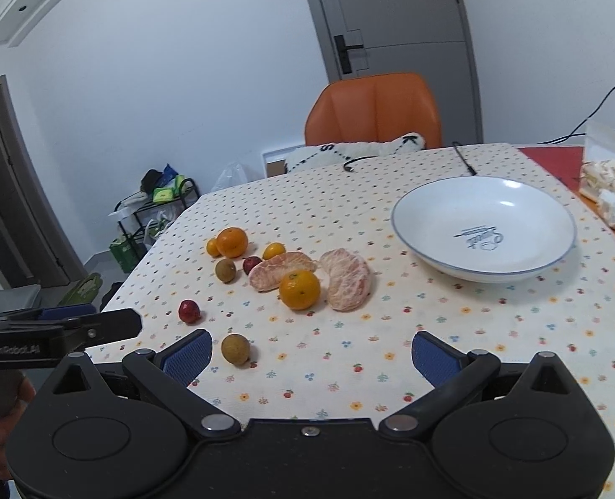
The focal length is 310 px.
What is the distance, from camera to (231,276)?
14.48 inches

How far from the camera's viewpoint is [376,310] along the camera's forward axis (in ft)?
0.90

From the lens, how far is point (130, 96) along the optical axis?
1.69m

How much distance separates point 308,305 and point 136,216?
7.194 feet

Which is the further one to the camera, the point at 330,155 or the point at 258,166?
the point at 258,166

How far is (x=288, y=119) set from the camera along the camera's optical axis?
5.787ft

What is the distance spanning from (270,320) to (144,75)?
2.08 m

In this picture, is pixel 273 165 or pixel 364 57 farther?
pixel 273 165

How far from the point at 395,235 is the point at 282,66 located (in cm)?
162.6

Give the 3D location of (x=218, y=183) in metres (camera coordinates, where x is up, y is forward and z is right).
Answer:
(0.378, 1.725, -0.510)

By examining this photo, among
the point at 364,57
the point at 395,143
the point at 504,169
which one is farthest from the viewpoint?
the point at 364,57

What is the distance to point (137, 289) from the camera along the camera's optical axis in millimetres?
412

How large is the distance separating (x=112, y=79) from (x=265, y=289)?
221.0 centimetres

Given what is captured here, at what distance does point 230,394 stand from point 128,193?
2341 mm

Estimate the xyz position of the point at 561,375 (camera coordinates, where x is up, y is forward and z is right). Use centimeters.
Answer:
(-3.5, 6.0, 7.1)

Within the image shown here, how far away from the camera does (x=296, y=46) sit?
1.52m

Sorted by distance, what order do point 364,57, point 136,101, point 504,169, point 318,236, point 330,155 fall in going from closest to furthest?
point 318,236 → point 504,169 → point 330,155 → point 364,57 → point 136,101

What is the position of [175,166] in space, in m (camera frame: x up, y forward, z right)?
(0.572, 1.967, -0.903)

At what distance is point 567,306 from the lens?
0.672 ft

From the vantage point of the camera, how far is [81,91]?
1.65 meters

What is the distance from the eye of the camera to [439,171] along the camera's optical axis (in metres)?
0.51

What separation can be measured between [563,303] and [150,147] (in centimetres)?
227.7

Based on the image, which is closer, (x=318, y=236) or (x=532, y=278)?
(x=532, y=278)
